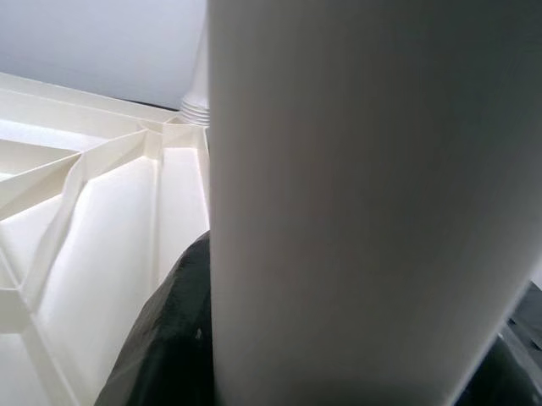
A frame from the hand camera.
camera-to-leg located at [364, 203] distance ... 5.1 cm
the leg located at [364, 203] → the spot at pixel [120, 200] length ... 35.7 cm
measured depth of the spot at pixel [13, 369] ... 17.7 cm
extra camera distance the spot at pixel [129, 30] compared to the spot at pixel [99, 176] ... 6.1 cm
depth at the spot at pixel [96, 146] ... 40.6 cm
